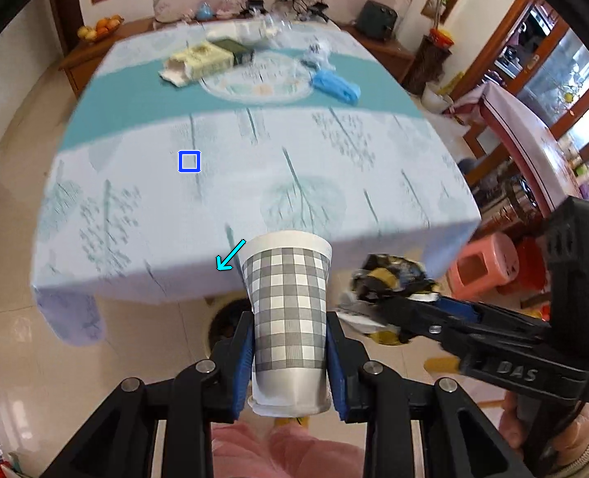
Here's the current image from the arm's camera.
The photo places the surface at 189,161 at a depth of 26.9 cm.
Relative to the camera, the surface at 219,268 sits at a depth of 24.7 cm.
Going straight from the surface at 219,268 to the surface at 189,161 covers 13.3 cm.
